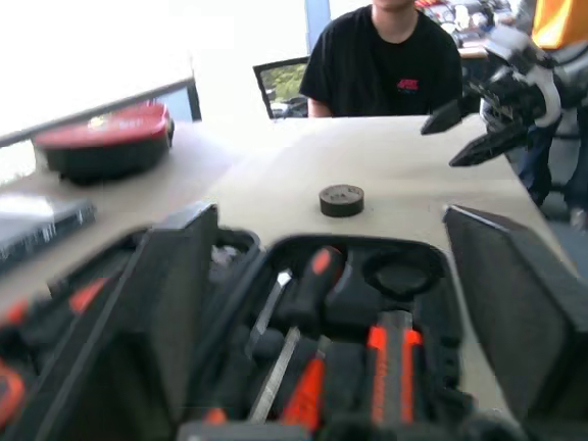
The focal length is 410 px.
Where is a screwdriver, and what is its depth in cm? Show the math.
Position in the image: (393, 343)
Edges: (372, 369), (419, 367)
Apparent span = sqrt((419 - 372)**2 + (369 - 367)**2) = 47 px
Real span ~ 2.5 cm
Depth = focal length * real span / apparent span = 410 * 2.5 / 47 = 21.8 cm
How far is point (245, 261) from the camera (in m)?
0.314
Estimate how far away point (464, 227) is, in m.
0.096
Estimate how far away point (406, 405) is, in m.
0.192
